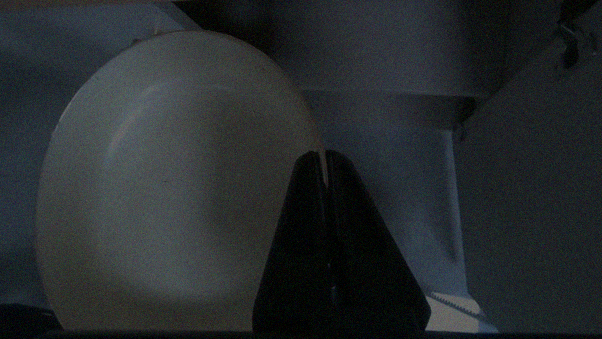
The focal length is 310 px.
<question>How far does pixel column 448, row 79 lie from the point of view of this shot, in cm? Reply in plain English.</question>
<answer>Its depth is about 51.5 cm.</answer>
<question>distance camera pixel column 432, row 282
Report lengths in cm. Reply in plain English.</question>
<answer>Maybe 87.5 cm.</answer>
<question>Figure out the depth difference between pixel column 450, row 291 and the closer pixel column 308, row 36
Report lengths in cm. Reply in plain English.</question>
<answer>Estimated 27.4 cm.</answer>
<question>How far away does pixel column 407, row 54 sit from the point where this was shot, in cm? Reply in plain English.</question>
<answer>The camera is 53.5 cm from pixel column 407, row 54.</answer>
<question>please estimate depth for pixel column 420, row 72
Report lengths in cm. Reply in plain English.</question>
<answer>It's about 52.8 cm away.</answer>
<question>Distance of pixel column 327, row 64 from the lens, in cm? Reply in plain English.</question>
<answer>57.3 cm.</answer>
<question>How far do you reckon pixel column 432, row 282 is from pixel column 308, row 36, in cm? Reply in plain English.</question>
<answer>roughly 73.8 cm</answer>
